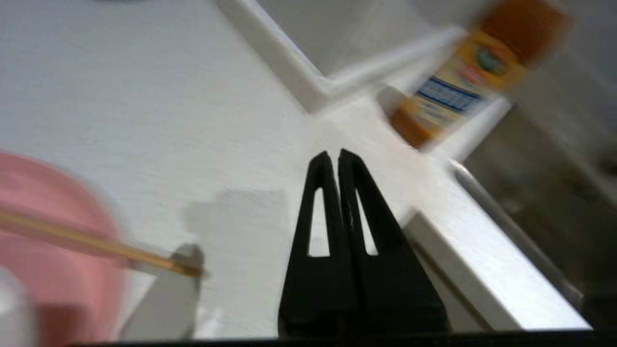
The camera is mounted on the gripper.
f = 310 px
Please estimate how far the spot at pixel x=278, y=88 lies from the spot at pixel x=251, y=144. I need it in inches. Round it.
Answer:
Estimated: 4 inches.
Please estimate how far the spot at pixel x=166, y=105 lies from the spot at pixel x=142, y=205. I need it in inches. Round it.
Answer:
Estimated: 4 inches.
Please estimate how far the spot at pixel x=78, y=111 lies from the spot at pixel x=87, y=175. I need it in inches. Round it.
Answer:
Estimated: 3 inches.
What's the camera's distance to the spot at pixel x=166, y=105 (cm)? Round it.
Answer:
Maybe 32 centimeters.
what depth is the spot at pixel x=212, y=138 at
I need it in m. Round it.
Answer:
Estimated at 0.32 meters.
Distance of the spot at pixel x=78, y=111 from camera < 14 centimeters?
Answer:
no
